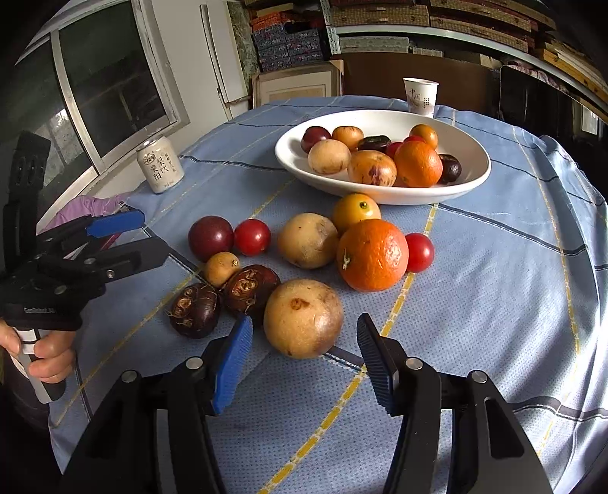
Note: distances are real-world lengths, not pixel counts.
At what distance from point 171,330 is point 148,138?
139.8 cm

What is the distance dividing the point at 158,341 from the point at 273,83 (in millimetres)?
1598

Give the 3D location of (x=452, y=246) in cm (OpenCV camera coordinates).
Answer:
(11.9, -1.0, 16.3)

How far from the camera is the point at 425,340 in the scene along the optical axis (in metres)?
0.123

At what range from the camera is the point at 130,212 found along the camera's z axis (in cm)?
17.1

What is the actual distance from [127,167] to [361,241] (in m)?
1.301

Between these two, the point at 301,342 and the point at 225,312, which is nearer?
the point at 301,342

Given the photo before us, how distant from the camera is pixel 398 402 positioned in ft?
0.205

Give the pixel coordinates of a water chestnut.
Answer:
(195, 310)

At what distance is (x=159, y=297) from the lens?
0.591 ft

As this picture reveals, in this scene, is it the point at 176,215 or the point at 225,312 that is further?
the point at 176,215

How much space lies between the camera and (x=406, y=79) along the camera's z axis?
334 millimetres

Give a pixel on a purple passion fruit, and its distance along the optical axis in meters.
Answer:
[210,238], 0.174 meters

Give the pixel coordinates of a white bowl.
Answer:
[288, 160]

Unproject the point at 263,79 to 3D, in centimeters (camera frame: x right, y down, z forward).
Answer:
(-28.0, -120.1, 121.2)

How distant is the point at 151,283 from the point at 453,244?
0.907 feet

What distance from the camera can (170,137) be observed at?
41.87 inches

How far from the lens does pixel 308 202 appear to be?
0.751 feet

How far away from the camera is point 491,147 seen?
0.270m
